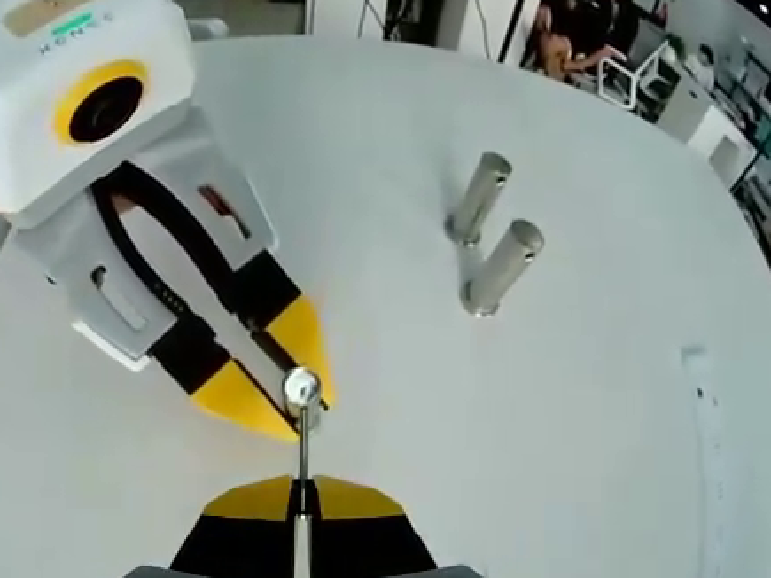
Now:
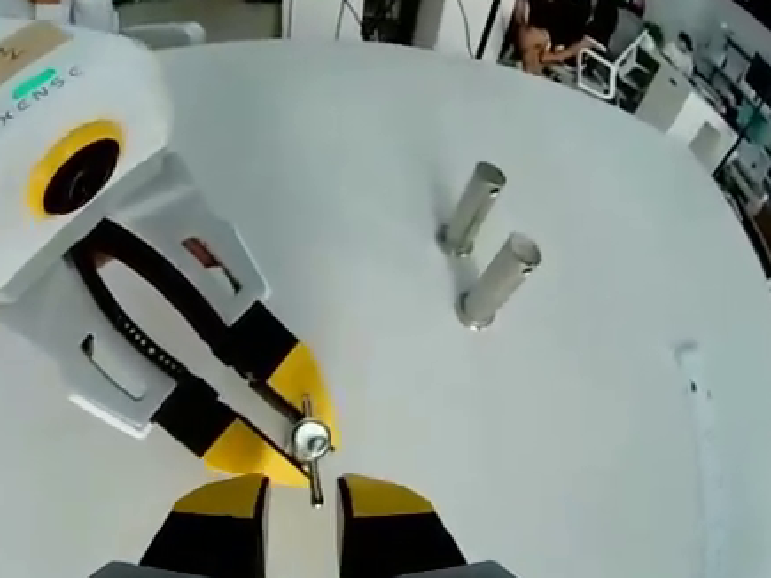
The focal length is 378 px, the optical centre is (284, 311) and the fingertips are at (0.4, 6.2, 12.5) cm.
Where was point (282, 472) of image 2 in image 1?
[269, 426]
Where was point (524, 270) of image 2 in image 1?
[527, 254]
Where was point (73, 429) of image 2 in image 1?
[79, 379]
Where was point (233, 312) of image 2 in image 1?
[239, 258]
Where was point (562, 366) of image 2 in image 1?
[568, 359]
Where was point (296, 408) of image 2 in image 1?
[291, 357]
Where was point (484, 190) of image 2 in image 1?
[490, 179]
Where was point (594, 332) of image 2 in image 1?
[601, 328]
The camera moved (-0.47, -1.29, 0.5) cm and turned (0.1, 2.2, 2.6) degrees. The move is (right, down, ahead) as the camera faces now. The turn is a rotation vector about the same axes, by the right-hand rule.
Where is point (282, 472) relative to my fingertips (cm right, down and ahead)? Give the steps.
Match in image 1: (269, 426)
Lens distortion: too large to triangulate
Depth by eye ≈ 13.4 cm
Right of the camera ≈ -0.1 cm
Down from the camera ≈ 6.1 cm
Offset = (right, down, depth) − fingertips = (-0.1, 6.1, 13.4) − (0.4, 6.2, 12.5) = (-0.5, -0.1, 0.9) cm
Is that point where the fingertips would close? maybe
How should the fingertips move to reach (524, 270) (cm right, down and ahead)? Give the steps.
Match in image 1: (527, 254)
Lens distortion: too large to triangulate
Depth by eye ≈ 15.2 cm
Right of the camera ≈ 11.3 cm
Down from the camera ≈ -2.0 cm
Offset = (right, down, depth) − fingertips = (11.3, -2.0, 15.2) − (0.4, 6.2, 12.5) = (10.9, -8.2, 2.7) cm
Is that point where the fingertips would close? no
